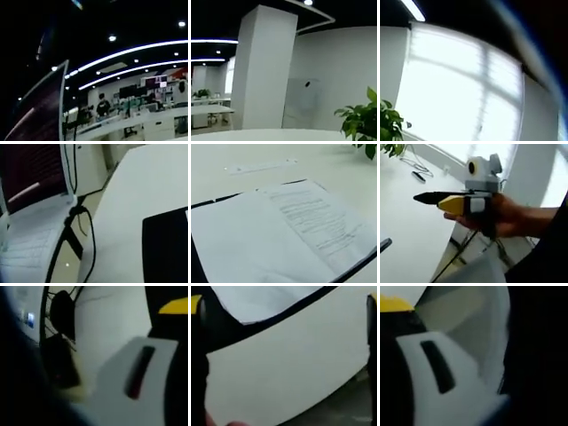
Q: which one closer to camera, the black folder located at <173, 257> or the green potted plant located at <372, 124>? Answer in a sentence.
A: The black folder is closest.
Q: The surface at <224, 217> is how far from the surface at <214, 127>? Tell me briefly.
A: ~190.2 inches
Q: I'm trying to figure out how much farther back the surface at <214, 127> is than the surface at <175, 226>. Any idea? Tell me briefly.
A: Around 155.2 inches deeper.
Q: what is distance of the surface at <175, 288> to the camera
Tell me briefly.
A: Maybe 9.3 inches.
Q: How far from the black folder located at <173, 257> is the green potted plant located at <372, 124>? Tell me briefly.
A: Close to 38.0 inches.
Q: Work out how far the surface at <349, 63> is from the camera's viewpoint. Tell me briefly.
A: 83.0 inches from the camera.
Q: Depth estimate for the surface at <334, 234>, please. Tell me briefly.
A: About 14.8 inches from the camera.
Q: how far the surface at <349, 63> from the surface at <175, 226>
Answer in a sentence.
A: They're about 125.6 inches apart.
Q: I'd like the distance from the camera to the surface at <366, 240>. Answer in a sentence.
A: It's about 14.3 inches away.
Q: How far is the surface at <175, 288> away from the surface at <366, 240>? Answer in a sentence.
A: That's roughly 14.4 inches.
